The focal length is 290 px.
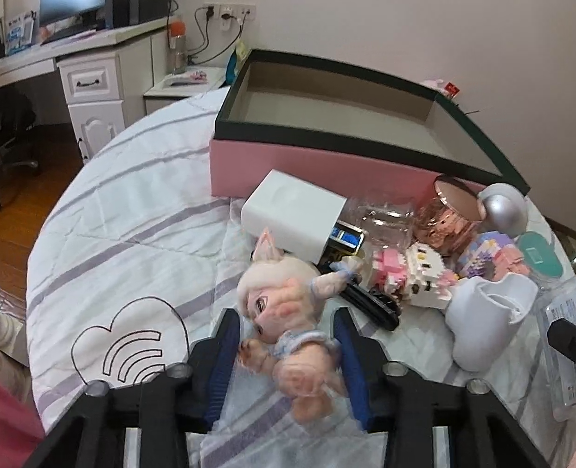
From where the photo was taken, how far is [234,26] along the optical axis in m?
1.05

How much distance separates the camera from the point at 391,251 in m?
0.17

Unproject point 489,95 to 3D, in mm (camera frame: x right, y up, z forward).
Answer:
(1104, 768, 1139)

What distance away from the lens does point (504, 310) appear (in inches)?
4.21

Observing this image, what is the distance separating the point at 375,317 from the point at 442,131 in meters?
0.32

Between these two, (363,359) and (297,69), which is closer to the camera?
(363,359)

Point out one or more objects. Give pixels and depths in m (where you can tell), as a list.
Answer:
- small doll [285, 317]: 0.105 m
- white case [290, 209]: 0.152 m
- white desk [58, 52]
- open box [312, 164]: 0.182 m

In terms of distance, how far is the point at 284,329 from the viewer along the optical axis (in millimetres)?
104

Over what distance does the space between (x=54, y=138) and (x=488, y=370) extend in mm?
2252

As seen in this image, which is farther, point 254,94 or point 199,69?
point 199,69

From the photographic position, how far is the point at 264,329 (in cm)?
10.8

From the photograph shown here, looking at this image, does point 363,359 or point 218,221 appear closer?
point 363,359

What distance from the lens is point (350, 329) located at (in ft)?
0.32

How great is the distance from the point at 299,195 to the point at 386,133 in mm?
213

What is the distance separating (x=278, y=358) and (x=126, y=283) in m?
0.09

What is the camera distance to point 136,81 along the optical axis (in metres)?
0.87

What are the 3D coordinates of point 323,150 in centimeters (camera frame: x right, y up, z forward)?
(2.2, 5.4, 17.6)

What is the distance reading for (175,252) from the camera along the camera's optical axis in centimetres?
15.7
